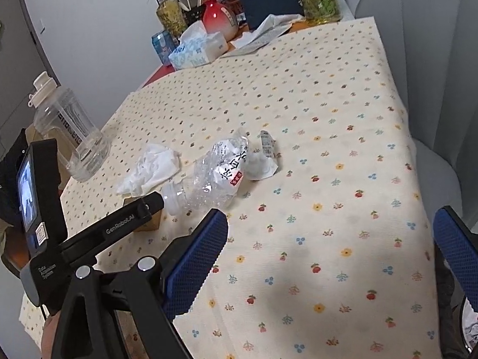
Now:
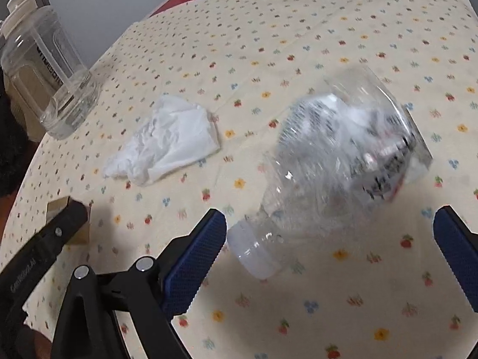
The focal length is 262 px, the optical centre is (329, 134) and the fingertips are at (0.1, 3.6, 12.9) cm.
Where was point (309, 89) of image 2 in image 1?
[231, 131]
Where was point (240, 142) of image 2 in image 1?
[190, 166]
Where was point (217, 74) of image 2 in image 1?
[183, 128]
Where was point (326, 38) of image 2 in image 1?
[250, 94]
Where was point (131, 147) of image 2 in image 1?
[131, 174]
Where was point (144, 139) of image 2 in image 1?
[139, 169]
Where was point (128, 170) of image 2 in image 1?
[130, 187]
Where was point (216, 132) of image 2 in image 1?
[179, 162]
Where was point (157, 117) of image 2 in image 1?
[146, 156]
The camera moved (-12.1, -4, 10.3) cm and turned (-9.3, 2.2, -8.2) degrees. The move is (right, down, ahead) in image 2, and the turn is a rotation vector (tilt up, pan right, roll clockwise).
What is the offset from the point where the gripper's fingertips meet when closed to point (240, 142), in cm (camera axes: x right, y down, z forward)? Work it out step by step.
Match in image 1: (190, 166)
Lens distortion: too large to triangulate
Estimated depth ≈ 18.9 cm
Right of the camera ≈ -6.7 cm
Down from the camera ≈ 0.6 cm
From the fingertips = (right, down, depth) - fingertips = (-6.7, 0.6, 18.9) - (0.1, 3.6, 12.9) = (-6.8, -3.0, 6.0) cm
Between the fingers? no
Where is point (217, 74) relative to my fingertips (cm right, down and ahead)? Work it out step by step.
Match in image 1: (183, 128)
Lens distortion: too large to triangulate
Estimated depth ≈ 24.9 cm
Right of the camera ≈ -11.6 cm
Down from the camera ≈ -6.2 cm
From the fingertips = (right, down, depth) - fingertips = (-11.6, -6.2, 24.9) - (0.1, 3.6, 12.9) = (-11.7, -9.8, 12.0) cm
Between the fingers? no
